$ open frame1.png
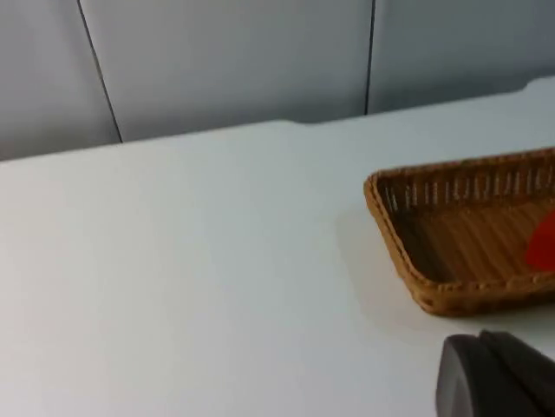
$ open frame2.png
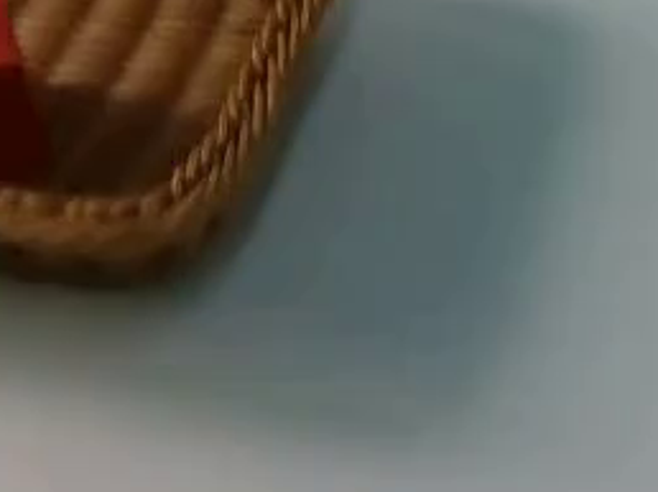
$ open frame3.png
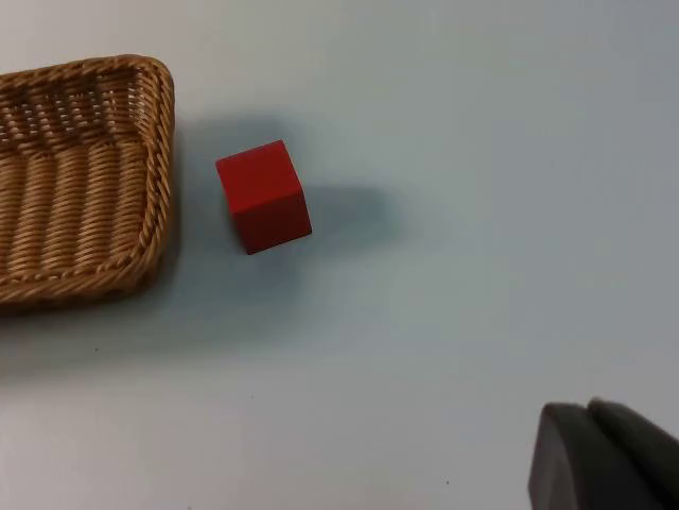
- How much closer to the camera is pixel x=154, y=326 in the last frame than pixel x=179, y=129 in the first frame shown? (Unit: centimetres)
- 38.8 centimeters
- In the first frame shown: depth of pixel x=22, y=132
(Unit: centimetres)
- 77.9 centimeters
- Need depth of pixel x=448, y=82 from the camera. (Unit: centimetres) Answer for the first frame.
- 84.2 centimeters
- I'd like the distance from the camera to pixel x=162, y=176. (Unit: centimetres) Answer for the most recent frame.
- 44.6 centimeters
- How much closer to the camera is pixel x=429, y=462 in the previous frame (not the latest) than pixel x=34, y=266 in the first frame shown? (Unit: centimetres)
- 13.4 centimeters
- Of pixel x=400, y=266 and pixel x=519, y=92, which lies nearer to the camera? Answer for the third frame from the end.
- pixel x=400, y=266
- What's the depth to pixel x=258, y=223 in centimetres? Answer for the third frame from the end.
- 62.1 centimeters
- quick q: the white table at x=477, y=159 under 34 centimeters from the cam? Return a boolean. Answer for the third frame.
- false
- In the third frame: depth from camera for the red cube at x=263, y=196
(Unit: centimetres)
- 41.8 centimeters
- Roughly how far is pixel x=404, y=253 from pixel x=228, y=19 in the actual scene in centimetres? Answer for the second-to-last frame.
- 12.9 centimeters
